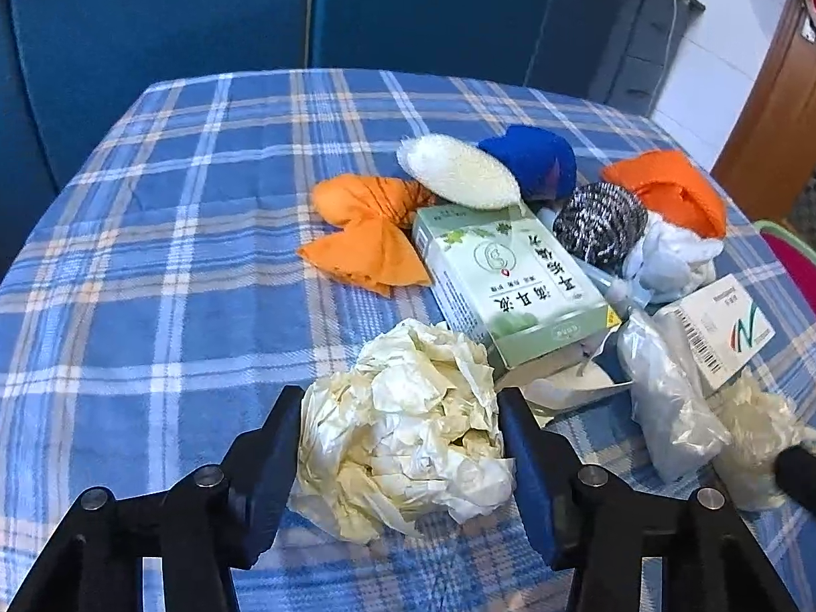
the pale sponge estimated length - 2.1 in
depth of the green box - 6.1 in
